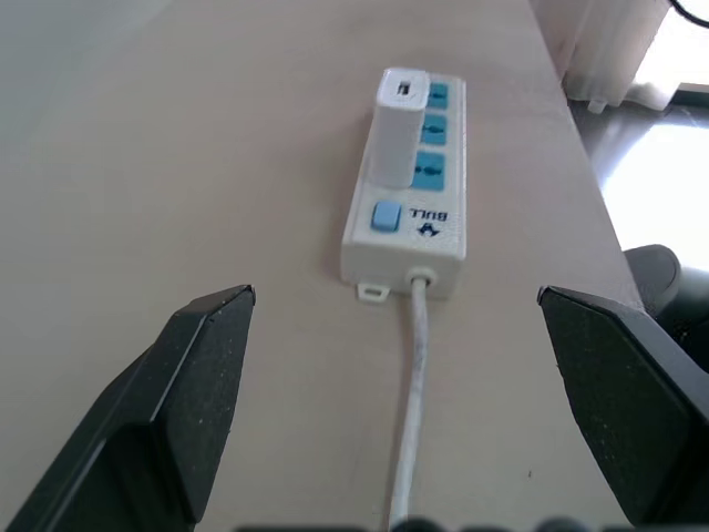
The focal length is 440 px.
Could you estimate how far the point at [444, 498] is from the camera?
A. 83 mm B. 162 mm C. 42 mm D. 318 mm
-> B
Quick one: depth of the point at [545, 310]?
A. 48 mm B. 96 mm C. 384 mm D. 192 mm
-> B
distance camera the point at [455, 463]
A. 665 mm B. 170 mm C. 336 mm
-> B
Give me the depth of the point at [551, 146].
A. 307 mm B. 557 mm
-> A
